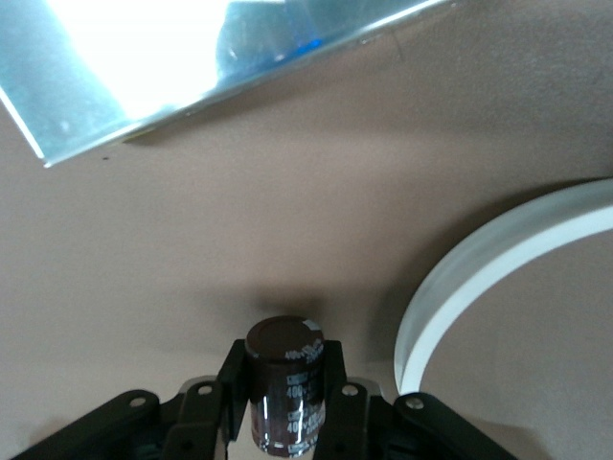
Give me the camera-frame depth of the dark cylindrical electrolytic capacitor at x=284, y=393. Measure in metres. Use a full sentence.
The dark cylindrical electrolytic capacitor at x=284, y=393 lies at roughly 0.129 m from the camera.
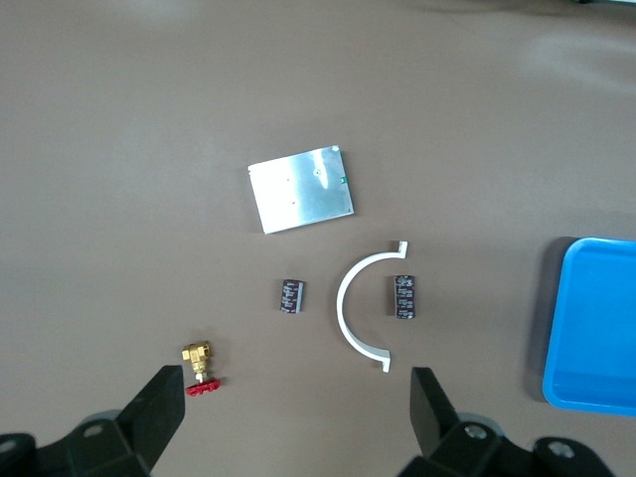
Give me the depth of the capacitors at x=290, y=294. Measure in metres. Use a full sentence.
The capacitors at x=290, y=294 lies at roughly 0.566 m from the camera.
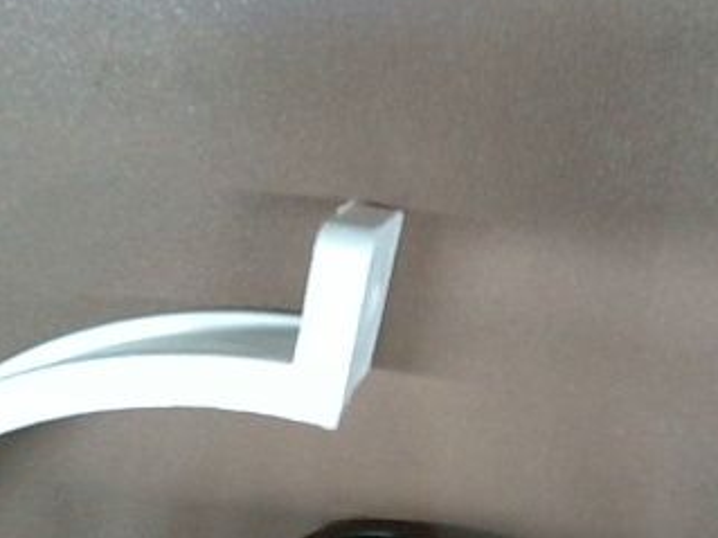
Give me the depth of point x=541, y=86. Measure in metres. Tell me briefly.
Point x=541, y=86 lies at roughly 0.120 m from the camera.
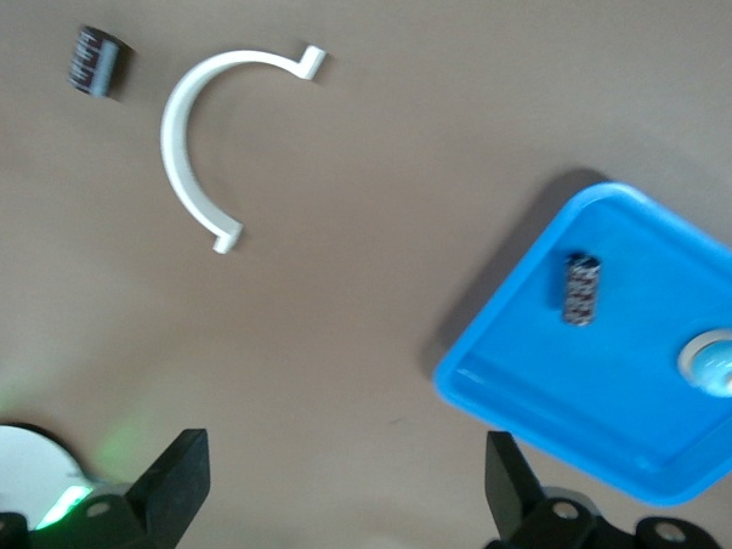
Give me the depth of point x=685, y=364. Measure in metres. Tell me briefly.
Point x=685, y=364 lies at roughly 0.453 m from the camera.
